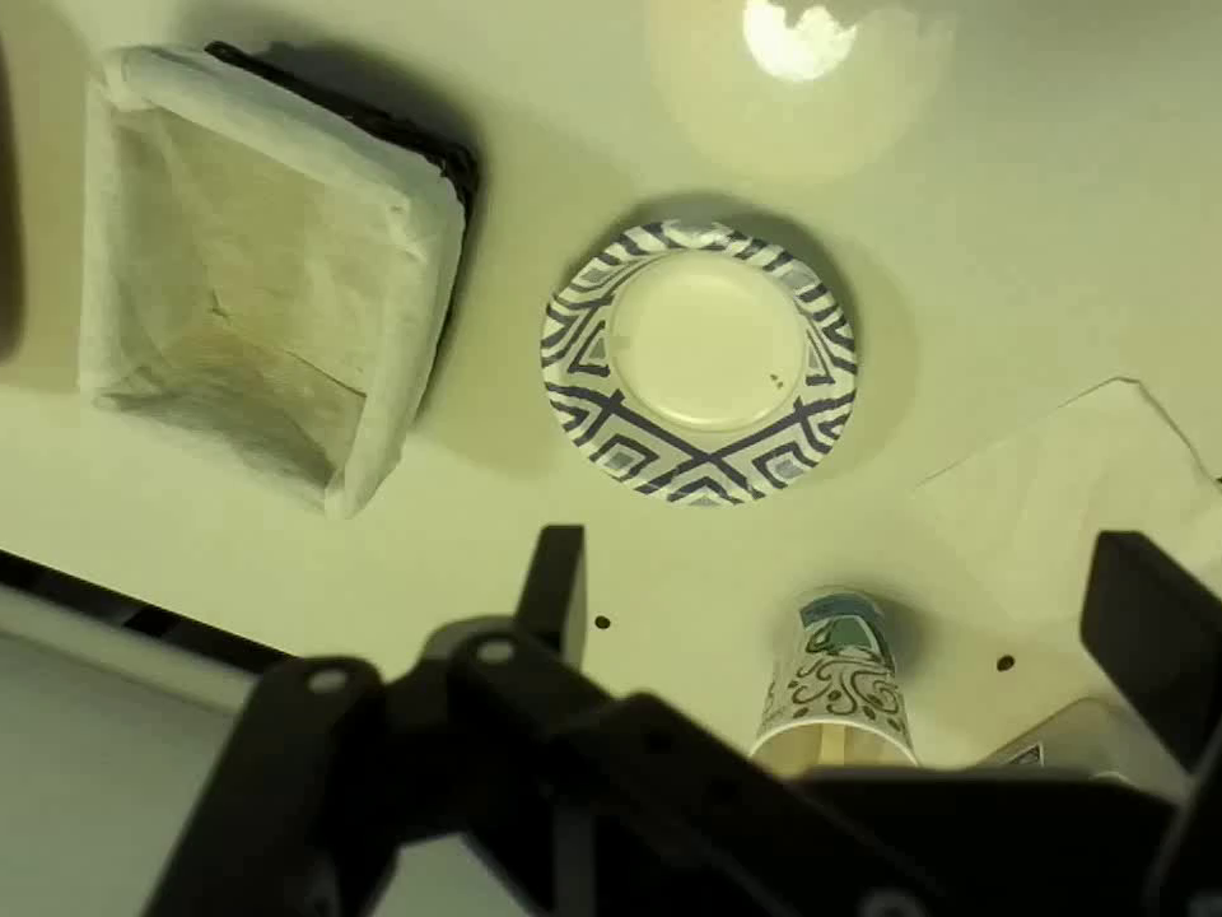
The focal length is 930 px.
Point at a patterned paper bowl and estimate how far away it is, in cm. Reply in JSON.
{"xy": [702, 471], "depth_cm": 48.2}
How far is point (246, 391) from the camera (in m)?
0.488
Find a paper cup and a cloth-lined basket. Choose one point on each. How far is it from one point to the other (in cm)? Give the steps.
Paper cup: pixel (848, 675), depth ≈ 47.2 cm
Cloth-lined basket: pixel (255, 280), depth ≈ 47.9 cm
Difference across the image ≈ 36.3 cm
Depth difference = 47.9 − 47.2 = 0.7 cm
Straight-line distance = √(difference across the image² + depth difference²) = √(36.3² + 0.7²) = 36.3 cm
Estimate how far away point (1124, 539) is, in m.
0.150
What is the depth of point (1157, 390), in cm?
44.2
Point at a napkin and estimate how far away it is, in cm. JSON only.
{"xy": [1082, 485], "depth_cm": 47.7}
